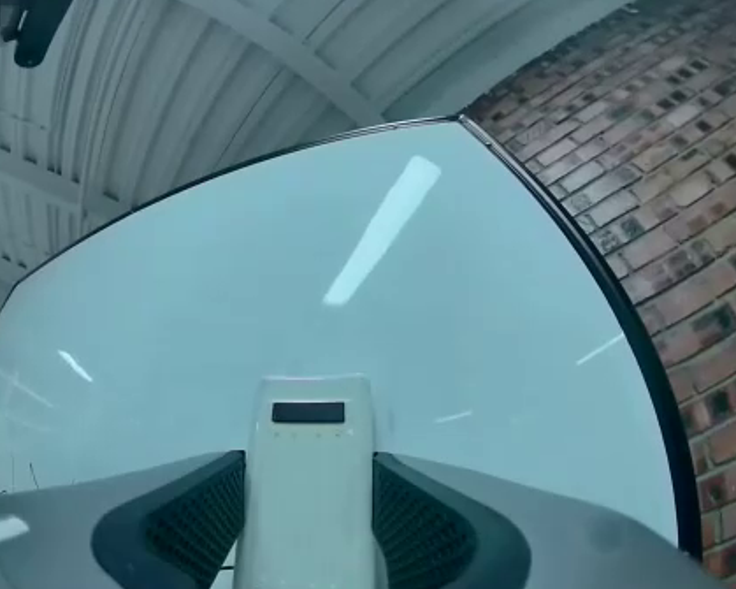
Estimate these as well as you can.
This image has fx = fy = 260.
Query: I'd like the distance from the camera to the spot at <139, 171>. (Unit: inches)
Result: Its depth is about 55.5 in.
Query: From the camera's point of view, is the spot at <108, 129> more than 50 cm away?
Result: Yes
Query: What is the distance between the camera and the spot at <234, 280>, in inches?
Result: 8.1 in, roughly.
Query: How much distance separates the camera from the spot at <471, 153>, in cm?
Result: Close to 28.9 cm.
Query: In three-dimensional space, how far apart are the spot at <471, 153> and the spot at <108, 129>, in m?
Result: About 2.102 m apart.
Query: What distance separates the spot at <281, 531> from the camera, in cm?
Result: 7.3 cm, roughly.
